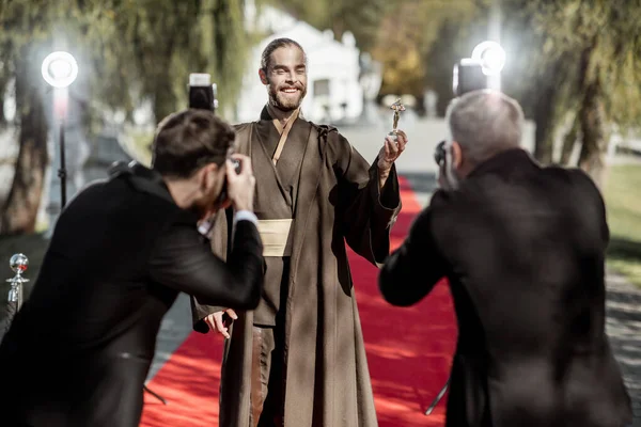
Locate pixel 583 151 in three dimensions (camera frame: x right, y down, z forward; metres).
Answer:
(3.10, -0.74, 11.27)

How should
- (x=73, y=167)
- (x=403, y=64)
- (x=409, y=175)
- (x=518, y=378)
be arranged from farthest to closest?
(x=403, y=64) > (x=409, y=175) > (x=73, y=167) > (x=518, y=378)

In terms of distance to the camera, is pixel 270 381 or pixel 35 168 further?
pixel 35 168

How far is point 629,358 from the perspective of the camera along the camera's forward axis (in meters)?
7.26

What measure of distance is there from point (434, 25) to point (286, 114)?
74551mm

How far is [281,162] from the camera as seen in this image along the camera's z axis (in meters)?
4.32

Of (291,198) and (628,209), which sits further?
(628,209)

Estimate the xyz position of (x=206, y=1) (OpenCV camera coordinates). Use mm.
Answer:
(-1400, -2609, 11758)

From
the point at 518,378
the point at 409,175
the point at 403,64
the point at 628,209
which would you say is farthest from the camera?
the point at 403,64

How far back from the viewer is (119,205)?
2.66 m

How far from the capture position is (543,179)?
2.68 meters

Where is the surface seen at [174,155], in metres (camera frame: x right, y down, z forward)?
(-0.42, -0.17, 2.74)

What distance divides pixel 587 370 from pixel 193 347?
530 cm

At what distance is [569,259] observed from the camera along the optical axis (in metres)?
2.63

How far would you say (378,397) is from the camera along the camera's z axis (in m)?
6.11

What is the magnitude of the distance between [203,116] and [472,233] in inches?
33.5

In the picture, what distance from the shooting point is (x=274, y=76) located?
4371 mm

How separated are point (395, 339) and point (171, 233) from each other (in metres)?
5.34

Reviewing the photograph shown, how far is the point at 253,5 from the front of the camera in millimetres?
12859

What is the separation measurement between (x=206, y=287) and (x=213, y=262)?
0.08 meters

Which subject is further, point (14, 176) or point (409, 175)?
point (409, 175)

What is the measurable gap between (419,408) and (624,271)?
6.26 m

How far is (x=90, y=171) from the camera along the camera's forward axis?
70.2 ft
